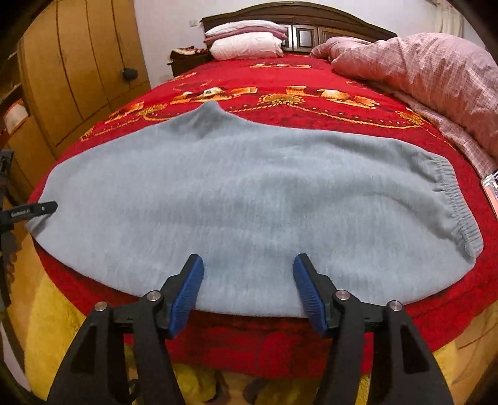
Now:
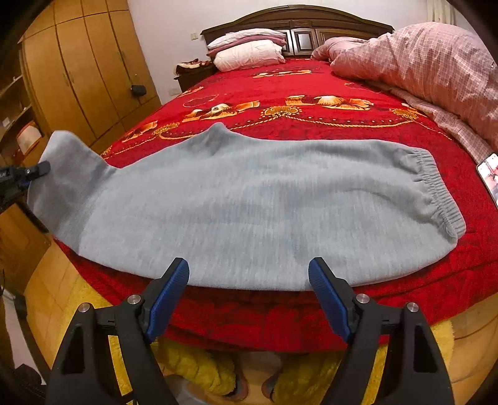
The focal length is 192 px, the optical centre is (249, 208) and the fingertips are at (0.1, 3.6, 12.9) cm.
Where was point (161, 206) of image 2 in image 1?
[135, 198]
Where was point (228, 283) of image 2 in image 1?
[219, 305]
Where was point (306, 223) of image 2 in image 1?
[318, 233]
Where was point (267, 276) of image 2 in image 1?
[270, 300]
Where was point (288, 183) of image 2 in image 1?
[296, 179]
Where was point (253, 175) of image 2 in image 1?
[252, 165]
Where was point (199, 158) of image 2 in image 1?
[185, 141]
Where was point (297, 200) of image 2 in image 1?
[308, 202]
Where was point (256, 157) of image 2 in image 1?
[255, 144]
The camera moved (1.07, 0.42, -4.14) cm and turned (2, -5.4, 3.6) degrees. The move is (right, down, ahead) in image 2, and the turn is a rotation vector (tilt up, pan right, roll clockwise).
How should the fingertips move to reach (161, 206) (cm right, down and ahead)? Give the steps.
In image 1: (135, 198)
Lens distortion: too large to triangulate
Estimated depth ≈ 20.8 cm
Right of the camera ≈ -10.3 cm
Down from the camera ≈ -0.2 cm
From the fingertips = (right, down, depth) - fingertips = (-10.3, -0.2, 20.8) - (0.1, 3.6, 12.9) = (-10.4, -3.8, 7.9) cm
Would the fingertips close on that exact spot? no
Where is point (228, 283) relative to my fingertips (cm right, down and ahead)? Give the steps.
In image 1: (219, 305)
Lens distortion: too large to triangulate
Estimated depth ≈ 13.9 cm
Right of the camera ≈ -1.6 cm
Down from the camera ≈ 5.7 cm
From the fingertips = (right, down, depth) - fingertips = (-1.6, 5.7, 13.9) - (0.1, 3.6, 12.9) = (-1.7, 2.1, 1.0) cm
Would the fingertips close on that exact spot? no
